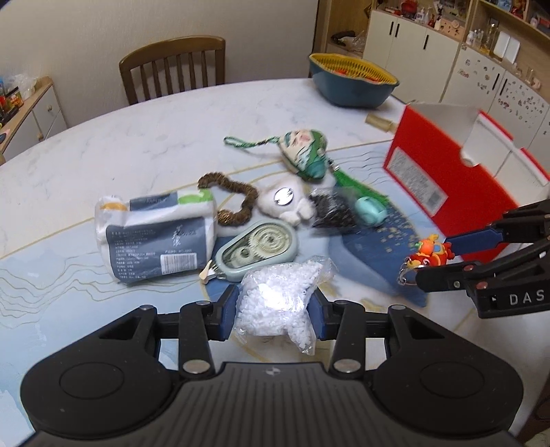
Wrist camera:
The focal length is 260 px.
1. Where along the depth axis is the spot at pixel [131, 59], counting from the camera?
Its depth is about 71 cm.
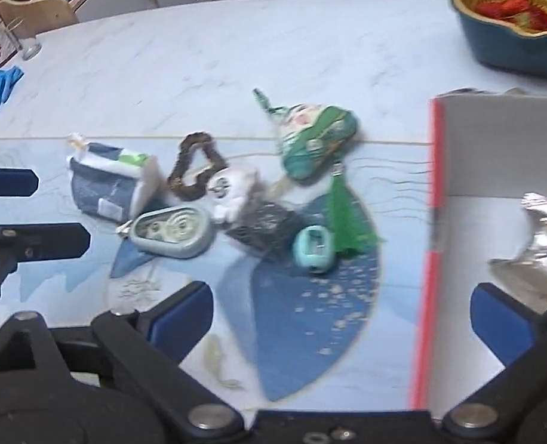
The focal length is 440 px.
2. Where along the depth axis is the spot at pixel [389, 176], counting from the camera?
Its depth is about 36 cm.
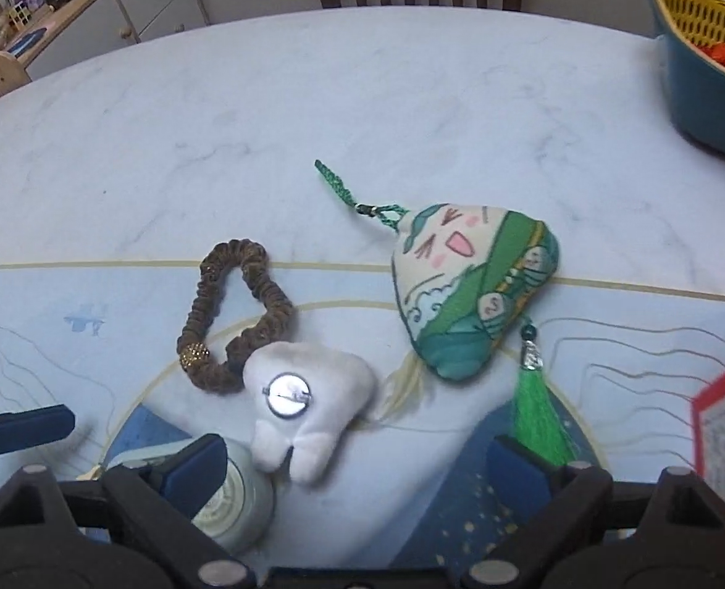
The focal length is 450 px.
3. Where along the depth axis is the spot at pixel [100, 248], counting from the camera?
Its depth is about 26 cm.
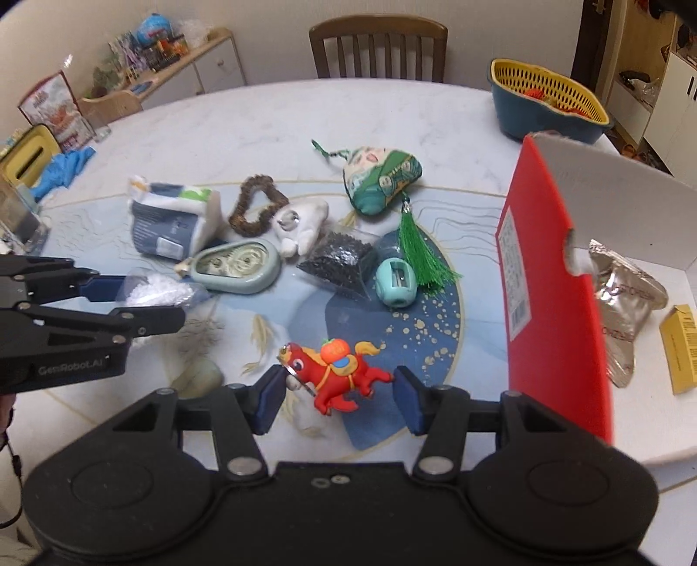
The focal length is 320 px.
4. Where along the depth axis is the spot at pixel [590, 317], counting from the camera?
Its depth is about 10 cm.
